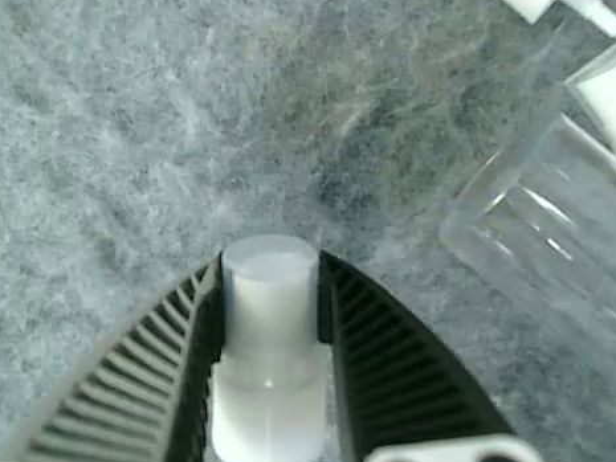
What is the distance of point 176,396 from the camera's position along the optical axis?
92mm

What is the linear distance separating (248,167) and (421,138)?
0.158 ft

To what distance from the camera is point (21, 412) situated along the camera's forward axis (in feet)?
0.589

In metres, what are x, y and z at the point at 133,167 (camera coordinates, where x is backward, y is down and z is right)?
(-0.169, -0.018, -0.050)

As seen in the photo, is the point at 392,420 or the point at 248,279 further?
the point at 248,279

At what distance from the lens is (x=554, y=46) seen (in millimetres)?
154

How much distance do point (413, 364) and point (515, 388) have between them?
7.7 cm

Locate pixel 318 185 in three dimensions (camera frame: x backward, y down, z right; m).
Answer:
(-0.164, -0.012, 0.003)

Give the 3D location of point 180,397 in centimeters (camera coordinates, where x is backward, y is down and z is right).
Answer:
(-9.2, 2.5, -1.9)

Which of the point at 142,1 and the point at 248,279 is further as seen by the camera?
the point at 142,1

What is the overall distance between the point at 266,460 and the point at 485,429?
0.215 ft

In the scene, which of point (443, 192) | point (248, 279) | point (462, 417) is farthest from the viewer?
point (443, 192)

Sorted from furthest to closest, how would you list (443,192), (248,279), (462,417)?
(443,192), (248,279), (462,417)

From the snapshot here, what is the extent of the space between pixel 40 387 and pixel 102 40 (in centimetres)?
10.2

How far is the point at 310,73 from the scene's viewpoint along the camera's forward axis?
0.529 feet

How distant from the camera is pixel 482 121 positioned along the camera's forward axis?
15.8cm

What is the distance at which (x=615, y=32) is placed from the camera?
151 mm

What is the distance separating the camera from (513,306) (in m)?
0.162

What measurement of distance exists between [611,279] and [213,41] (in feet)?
0.407

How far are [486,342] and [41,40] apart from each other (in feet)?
0.491

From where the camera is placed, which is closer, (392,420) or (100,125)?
(392,420)

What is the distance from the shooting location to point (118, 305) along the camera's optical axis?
17.3 centimetres

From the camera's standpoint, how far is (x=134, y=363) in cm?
9.9
